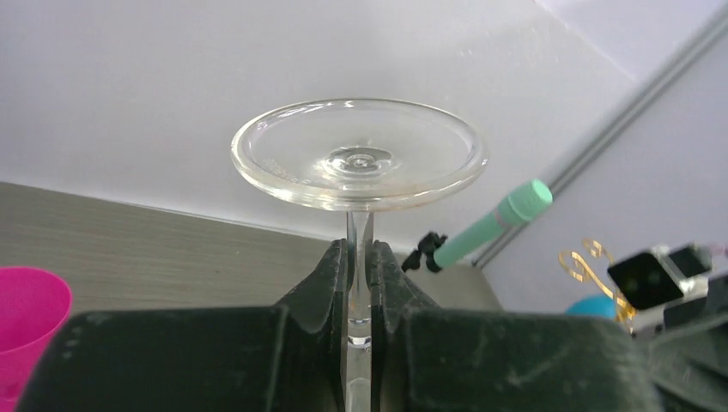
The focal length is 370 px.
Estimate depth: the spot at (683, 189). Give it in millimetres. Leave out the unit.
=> 718
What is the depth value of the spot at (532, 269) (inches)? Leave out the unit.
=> 37.6
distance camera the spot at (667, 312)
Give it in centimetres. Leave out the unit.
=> 25.2
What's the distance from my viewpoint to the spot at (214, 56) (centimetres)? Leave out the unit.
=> 52.6
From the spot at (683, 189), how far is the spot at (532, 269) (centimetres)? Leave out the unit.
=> 36.2
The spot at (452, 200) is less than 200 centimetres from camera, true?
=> Yes.
